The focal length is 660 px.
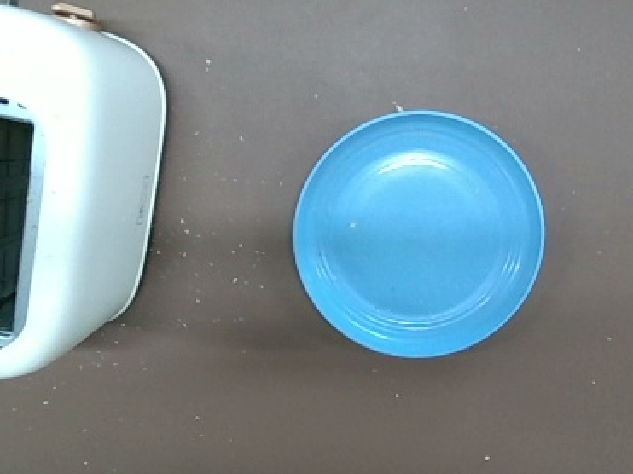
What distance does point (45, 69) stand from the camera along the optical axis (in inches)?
14.73

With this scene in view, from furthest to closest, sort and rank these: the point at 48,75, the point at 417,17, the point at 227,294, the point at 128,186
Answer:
the point at 227,294, the point at 417,17, the point at 128,186, the point at 48,75

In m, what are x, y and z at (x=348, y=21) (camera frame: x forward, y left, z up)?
(0.517, -0.026, 0.168)

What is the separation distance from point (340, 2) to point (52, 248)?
0.933 feet

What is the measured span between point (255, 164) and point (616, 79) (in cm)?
29.8

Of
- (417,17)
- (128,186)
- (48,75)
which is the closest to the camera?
(48,75)

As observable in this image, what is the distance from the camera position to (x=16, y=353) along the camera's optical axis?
1.315 feet

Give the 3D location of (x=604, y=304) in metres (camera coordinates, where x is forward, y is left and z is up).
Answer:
(0.546, -0.244, -0.057)

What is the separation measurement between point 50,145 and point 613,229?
0.428 meters

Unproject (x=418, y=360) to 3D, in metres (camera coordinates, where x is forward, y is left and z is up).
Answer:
(0.560, -0.088, -0.106)

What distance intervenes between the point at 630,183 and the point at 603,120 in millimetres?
57

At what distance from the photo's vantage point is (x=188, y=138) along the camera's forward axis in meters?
0.537

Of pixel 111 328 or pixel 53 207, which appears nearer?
pixel 53 207

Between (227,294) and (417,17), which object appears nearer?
(417,17)

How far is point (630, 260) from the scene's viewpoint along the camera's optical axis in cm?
53.9

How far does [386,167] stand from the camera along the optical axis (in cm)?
52.5

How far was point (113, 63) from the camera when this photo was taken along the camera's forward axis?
0.423 m

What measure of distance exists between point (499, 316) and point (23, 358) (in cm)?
34.6

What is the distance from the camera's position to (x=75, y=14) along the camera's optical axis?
482 millimetres

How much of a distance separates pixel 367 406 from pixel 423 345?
79mm

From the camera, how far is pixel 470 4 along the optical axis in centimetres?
51.1

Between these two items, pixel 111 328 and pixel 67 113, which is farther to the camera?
pixel 111 328

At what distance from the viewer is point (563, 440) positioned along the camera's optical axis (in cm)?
56.7
